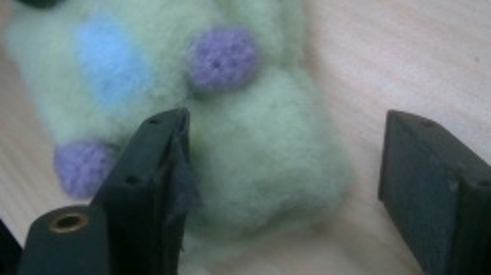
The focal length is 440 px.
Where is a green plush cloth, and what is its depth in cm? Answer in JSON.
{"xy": [172, 33], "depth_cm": 10.9}
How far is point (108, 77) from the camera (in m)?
0.11
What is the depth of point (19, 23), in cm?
12.9
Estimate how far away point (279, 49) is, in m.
0.12
